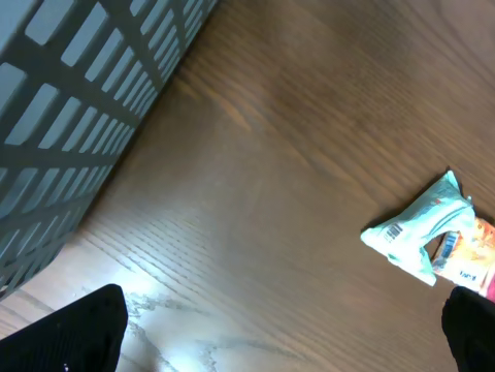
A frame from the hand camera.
- Does the grey slatted basket at <43, 128> appear on the left or right relative to the tool tip? Answer in a sentence.
- In this image, the grey slatted basket at <43, 128> sits on the gripper's left.
- Please estimate how far the grey slatted basket at <43, 128> lies ahead of the gripper tips along its pointing axis. [millimeters] Answer in a sentence.
- In the gripper's forward direction, the gap from the tips to the grey slatted basket at <43, 128> measures 72 mm.
